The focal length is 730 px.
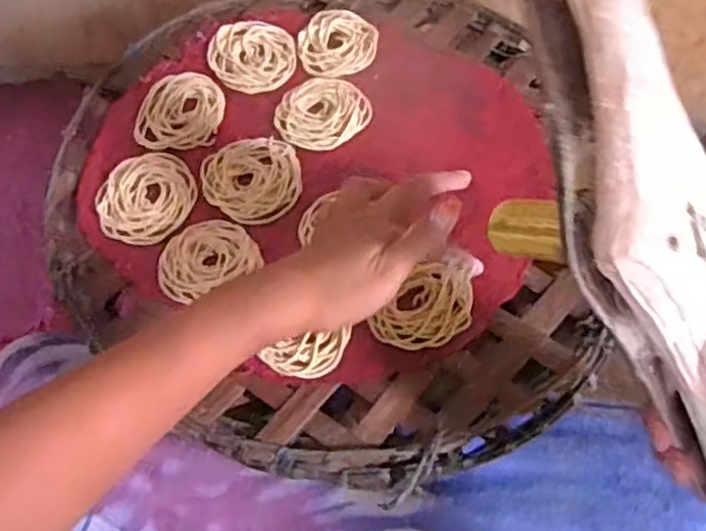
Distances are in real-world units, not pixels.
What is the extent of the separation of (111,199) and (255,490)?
0.237 m

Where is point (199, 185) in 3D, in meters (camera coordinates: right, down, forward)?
(-0.114, -0.059, 0.542)

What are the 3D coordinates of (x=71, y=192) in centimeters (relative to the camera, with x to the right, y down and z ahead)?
(-20.9, -5.4, 54.3)

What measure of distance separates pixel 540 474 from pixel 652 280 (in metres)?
0.248

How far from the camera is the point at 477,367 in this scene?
47.5 cm

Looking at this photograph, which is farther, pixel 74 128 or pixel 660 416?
pixel 74 128

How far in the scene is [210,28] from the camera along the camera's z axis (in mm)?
614

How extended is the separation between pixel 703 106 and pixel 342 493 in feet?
2.083

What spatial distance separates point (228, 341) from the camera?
386mm

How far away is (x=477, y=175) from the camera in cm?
53.6

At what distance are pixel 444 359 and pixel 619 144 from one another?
0.675 feet

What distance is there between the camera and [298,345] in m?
0.474

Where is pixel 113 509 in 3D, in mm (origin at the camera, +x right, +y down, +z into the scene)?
(-173, 176, 527)

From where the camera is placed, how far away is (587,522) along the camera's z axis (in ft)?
1.668

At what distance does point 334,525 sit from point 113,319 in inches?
8.48

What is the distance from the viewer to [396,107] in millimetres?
577

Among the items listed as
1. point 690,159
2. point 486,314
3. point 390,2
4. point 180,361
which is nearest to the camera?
point 690,159

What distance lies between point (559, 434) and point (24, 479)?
14.55 inches

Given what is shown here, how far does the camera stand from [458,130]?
22.07 inches

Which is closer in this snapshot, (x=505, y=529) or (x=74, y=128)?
(x=505, y=529)

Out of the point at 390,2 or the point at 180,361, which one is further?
the point at 390,2

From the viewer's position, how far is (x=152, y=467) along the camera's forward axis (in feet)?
1.756

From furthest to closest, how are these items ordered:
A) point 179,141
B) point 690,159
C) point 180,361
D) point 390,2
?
point 390,2 > point 179,141 > point 180,361 > point 690,159
